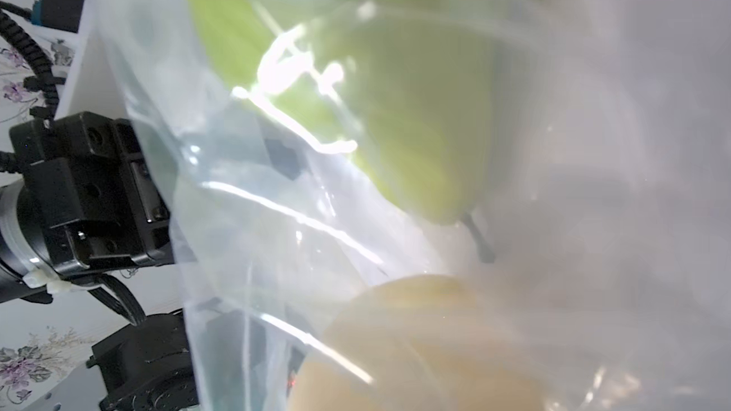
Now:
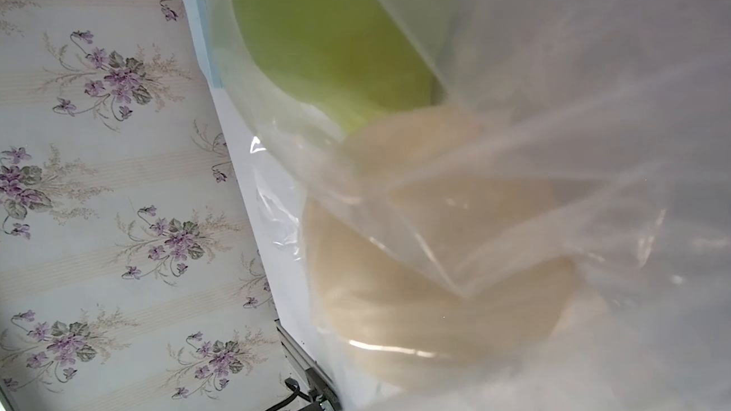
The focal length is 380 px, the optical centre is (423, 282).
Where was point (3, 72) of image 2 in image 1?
out of view
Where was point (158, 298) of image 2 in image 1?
hidden
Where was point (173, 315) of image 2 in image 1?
hidden
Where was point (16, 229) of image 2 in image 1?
out of view
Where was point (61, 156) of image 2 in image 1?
out of view
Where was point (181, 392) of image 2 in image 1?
hidden
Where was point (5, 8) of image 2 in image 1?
out of view
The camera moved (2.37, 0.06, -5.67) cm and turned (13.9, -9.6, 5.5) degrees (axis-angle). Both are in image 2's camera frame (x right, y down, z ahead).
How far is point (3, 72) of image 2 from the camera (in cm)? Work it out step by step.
Match in image 1: out of view, so can't triangulate
Estimated depth ≈ 50.0 cm
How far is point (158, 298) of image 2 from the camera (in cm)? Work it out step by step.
Match in image 1: hidden, so can't triangulate
Estimated depth ≈ 63.7 cm
